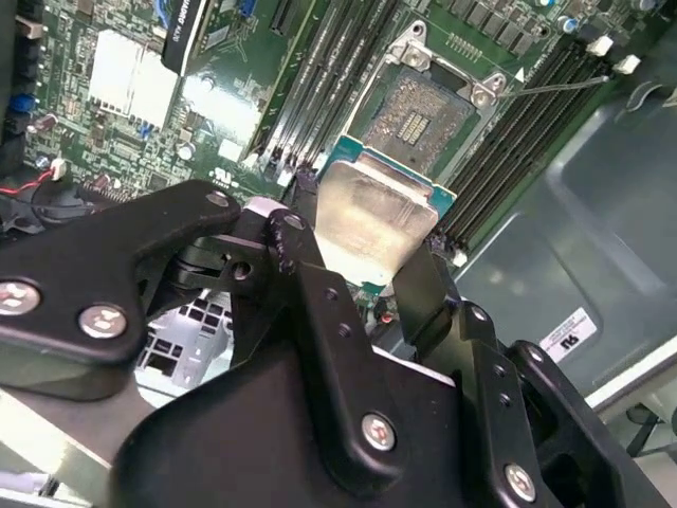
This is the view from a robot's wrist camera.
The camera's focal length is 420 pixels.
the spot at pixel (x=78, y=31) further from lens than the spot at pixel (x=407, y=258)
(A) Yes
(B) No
(A)
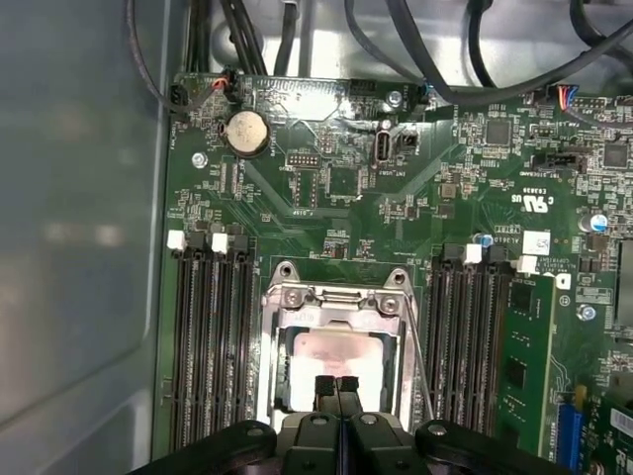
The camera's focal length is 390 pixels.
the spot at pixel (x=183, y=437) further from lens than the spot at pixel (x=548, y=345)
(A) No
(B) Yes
(B)
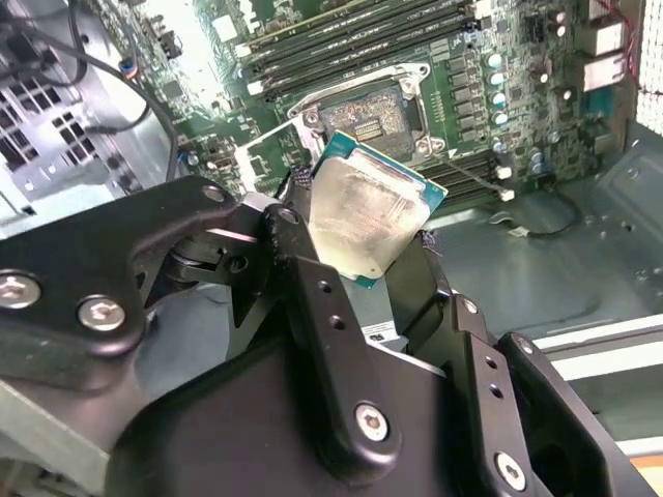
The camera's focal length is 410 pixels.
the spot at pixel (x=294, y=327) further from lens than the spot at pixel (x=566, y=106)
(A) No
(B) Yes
(A)
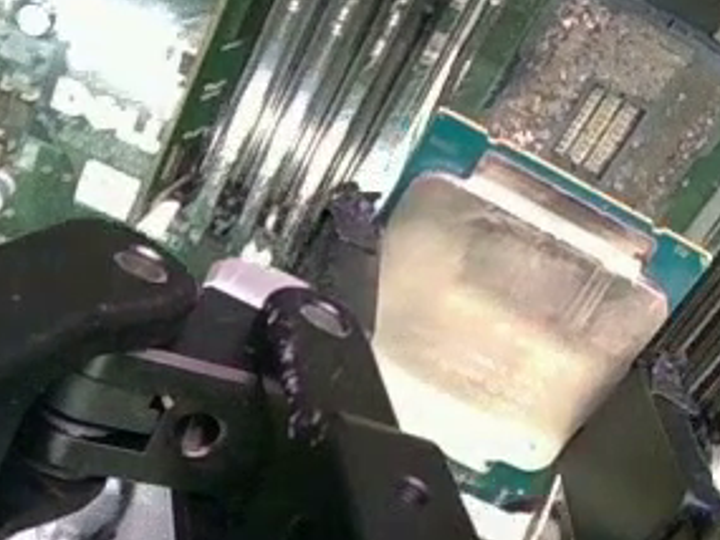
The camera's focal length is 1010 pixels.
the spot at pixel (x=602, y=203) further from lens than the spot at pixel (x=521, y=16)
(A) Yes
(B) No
(B)
